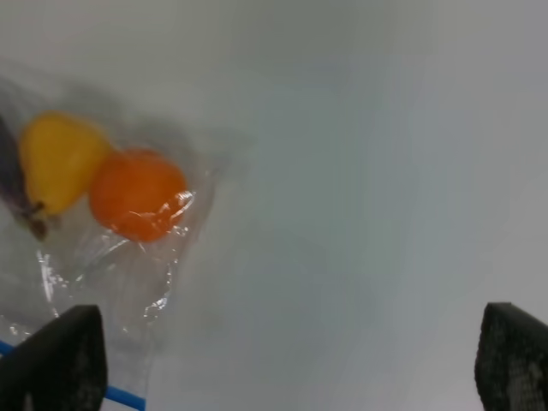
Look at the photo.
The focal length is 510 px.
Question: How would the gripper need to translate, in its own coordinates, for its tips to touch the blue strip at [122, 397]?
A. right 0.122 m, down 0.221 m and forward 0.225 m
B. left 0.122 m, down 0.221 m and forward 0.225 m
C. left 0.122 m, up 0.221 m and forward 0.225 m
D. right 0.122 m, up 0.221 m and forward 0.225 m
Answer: B.

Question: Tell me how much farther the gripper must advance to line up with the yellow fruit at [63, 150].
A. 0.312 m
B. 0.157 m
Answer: A.

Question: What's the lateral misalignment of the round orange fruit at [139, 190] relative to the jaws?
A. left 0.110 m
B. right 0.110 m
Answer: A.

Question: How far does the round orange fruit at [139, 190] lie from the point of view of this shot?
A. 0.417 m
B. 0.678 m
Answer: A.

